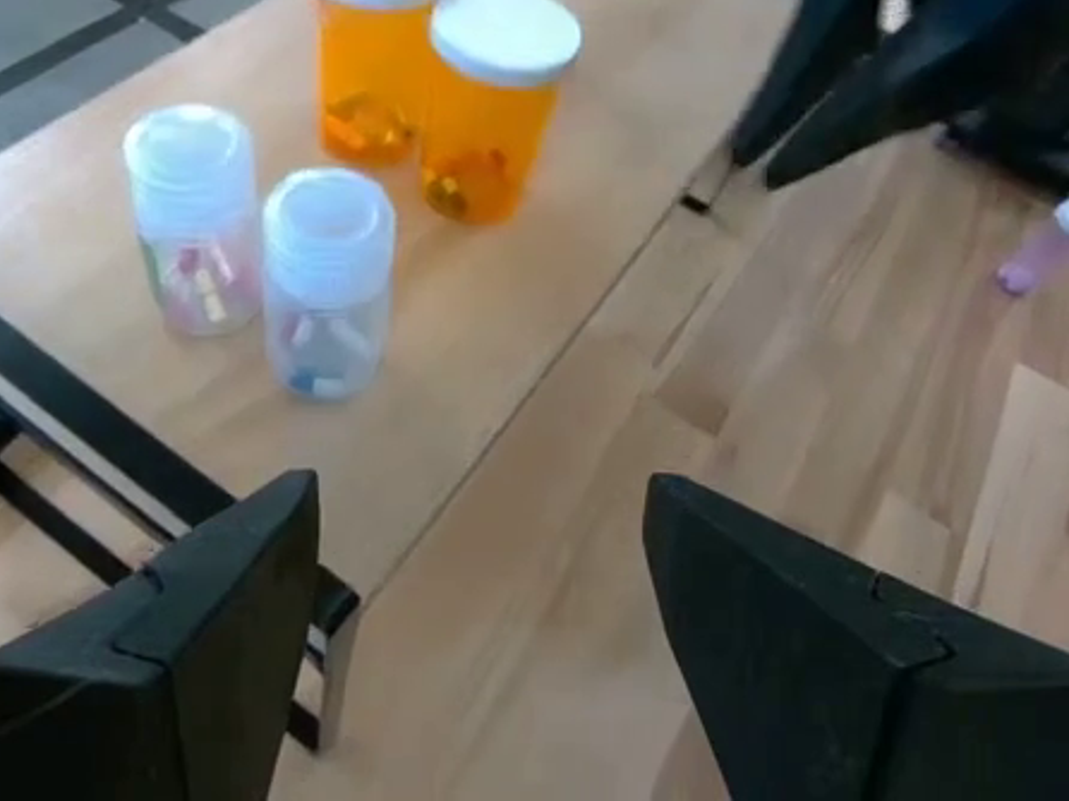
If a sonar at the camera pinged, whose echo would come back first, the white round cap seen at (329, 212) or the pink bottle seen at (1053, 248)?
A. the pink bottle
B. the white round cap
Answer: B.
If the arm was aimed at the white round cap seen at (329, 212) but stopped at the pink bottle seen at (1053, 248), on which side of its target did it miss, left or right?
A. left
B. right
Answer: B.
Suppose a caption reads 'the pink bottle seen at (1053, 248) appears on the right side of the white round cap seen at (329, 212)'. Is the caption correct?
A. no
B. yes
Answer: B.
